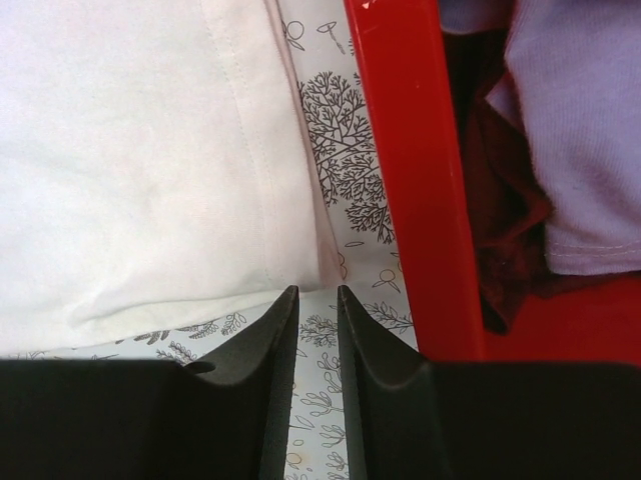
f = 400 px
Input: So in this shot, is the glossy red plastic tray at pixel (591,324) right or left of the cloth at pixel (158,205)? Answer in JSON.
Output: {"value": "right"}
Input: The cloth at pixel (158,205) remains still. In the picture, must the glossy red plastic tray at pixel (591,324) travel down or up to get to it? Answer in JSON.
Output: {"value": "up"}
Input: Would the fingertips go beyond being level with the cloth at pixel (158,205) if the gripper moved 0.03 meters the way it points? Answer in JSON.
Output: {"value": false}
